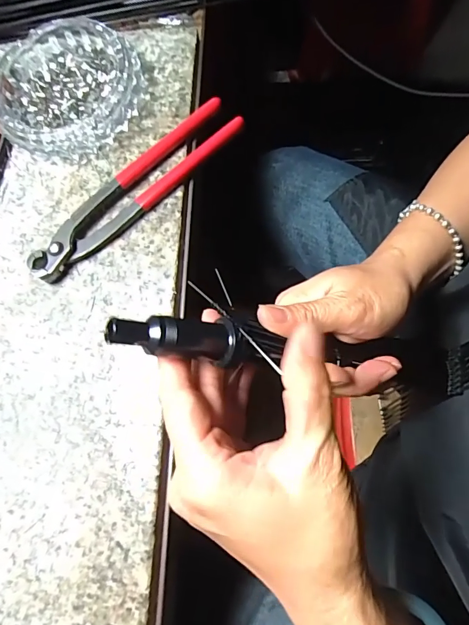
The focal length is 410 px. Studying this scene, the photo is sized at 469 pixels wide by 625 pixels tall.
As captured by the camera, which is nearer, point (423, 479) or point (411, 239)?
point (411, 239)

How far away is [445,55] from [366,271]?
1.666 metres

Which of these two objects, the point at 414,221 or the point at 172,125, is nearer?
the point at 414,221

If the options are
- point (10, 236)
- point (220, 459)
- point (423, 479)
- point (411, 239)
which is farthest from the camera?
point (10, 236)

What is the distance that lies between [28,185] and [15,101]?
7.6 centimetres

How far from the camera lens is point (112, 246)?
12.62 inches

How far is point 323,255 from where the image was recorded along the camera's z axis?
1.566ft

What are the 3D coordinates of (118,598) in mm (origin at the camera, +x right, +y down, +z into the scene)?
(-72, 177, 255)

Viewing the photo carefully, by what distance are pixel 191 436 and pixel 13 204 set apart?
28.4cm

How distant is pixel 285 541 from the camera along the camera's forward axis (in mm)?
157

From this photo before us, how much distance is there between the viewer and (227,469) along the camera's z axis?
0.159 m

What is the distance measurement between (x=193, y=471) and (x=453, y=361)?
256 mm

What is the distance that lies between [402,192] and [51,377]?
398 mm

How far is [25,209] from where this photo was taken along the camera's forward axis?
342mm

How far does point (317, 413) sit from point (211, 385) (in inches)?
2.17

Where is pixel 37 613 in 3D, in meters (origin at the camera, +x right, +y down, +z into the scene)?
(-0.124, 0.190, 0.259)

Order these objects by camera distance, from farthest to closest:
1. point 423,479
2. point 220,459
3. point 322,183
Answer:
point 322,183, point 423,479, point 220,459

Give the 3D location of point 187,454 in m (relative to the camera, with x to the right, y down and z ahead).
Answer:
(-0.019, 0.057, 0.165)

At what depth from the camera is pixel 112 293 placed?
0.310m

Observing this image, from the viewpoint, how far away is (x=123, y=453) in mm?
279

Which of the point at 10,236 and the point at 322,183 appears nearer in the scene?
the point at 10,236

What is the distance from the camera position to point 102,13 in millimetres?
398

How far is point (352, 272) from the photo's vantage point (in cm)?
23.9
